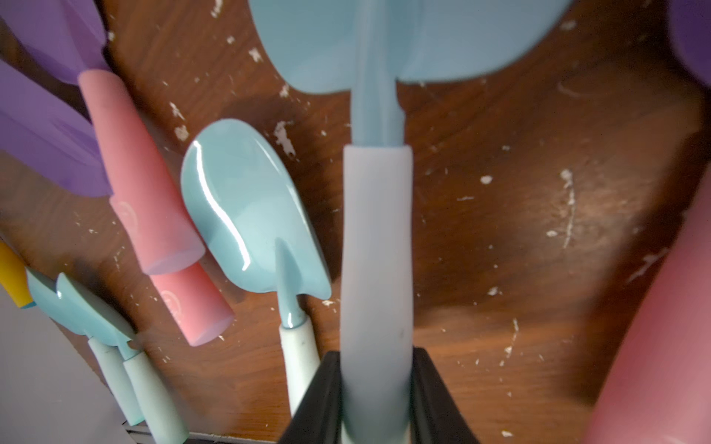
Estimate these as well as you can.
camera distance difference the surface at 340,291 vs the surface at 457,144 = 4.4 cm.
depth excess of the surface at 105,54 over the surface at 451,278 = 3.6 cm.
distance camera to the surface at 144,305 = 24.8 cm.
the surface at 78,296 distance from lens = 24.8 cm.
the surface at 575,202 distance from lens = 8.4 cm.
